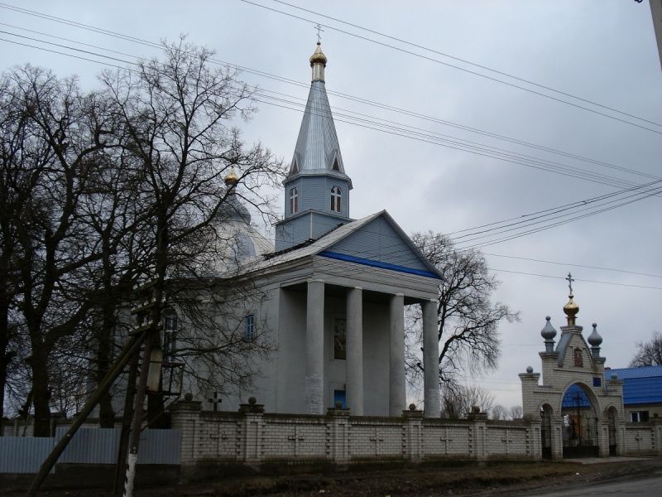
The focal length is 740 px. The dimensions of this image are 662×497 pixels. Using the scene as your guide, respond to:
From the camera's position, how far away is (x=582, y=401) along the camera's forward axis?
34250 millimetres

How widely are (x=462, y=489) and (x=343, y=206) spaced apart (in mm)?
18868

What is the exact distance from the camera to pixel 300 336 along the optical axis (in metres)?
31.7

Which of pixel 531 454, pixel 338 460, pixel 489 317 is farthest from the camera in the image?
pixel 489 317

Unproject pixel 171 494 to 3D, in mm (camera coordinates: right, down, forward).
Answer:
(-3815, 5896, 17719)

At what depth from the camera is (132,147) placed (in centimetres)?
1912

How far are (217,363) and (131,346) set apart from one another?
16.2ft

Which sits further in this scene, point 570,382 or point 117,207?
point 570,382

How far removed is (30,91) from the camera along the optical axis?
69.1ft

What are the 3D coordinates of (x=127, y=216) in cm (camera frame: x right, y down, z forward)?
(-559, -88, 2034)

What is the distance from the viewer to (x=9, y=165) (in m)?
20.2

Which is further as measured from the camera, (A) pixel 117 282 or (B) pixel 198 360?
(B) pixel 198 360

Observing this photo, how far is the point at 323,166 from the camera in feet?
122

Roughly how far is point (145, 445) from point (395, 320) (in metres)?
14.1

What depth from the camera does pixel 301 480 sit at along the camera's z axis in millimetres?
20156

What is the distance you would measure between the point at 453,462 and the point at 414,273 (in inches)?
347

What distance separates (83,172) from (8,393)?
53.9 ft

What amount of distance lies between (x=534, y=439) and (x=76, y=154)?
20562 mm

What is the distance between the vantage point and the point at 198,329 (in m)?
21.5

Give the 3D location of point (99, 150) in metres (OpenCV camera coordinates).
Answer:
(-6.52, -2.76, 20.86)

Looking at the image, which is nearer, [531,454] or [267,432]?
[267,432]

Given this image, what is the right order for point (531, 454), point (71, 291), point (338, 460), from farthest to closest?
point (531, 454) → point (338, 460) → point (71, 291)

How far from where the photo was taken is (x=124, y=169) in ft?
62.2
